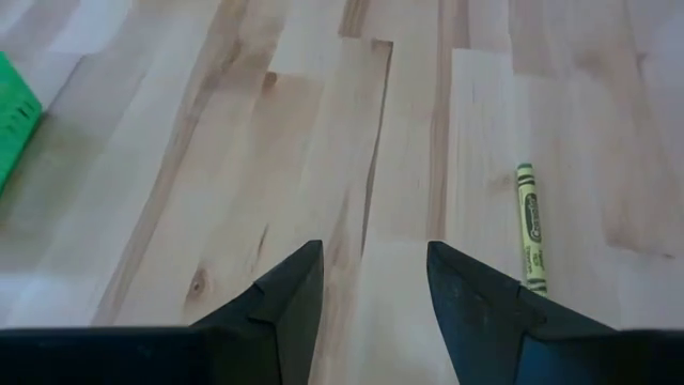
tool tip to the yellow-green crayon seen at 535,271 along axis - 6 cm
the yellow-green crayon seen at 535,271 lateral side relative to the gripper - right
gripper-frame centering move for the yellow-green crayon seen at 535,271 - right by 9 cm / down by 4 cm
